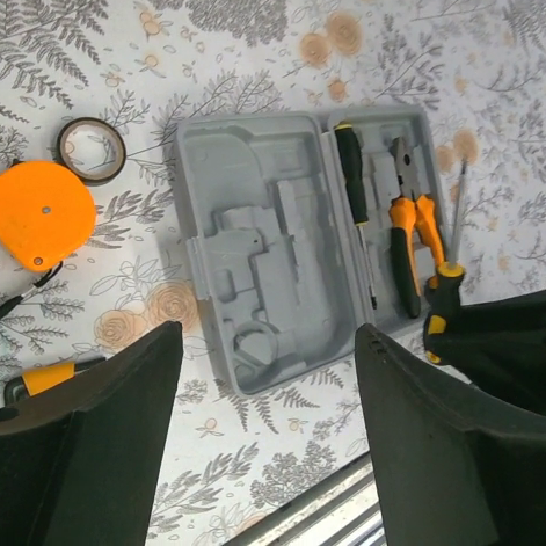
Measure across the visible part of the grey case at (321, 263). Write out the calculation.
Actual size ≈ 19.9 cm
Opposite edges: (292, 113), (340, 360)
Size in pixels = √((340 − 292)² + (360 − 113)²) = 252 px
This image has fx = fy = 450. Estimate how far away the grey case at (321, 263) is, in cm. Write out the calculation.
Distance = focal length × actual size / size in pixels = 450 × 19.9 / 252 = 35.5 cm
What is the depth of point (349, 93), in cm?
40.6
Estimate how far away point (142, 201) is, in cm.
31.1
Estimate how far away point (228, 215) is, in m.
0.321
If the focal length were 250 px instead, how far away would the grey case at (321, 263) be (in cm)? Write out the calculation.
Distance = focal length × actual size / size in pixels = 250 × 19.9 / 252 = 19.7 cm
